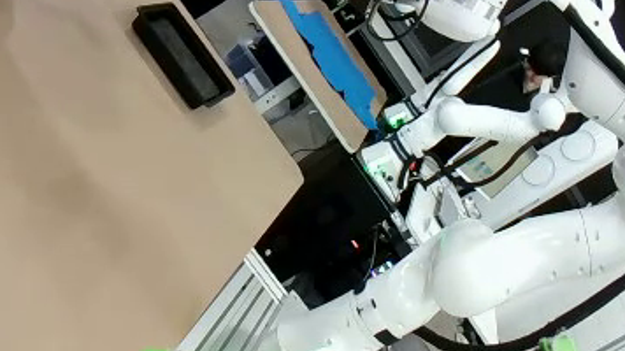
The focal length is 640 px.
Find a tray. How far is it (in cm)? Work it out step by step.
Position in the image: (178, 53)
Endpoints: (146, 5), (215, 103)
Size in the image = sqrt((215 - 146)^2 + (103 - 5)^2) = 120 px
True size ≈ 19.1 cm
Distance = focal length * true size / size in the image = 640 * 19.1 / 120 = 101.9 cm
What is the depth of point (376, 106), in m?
2.696
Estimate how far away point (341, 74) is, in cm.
248.0
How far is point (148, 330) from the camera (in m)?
0.589
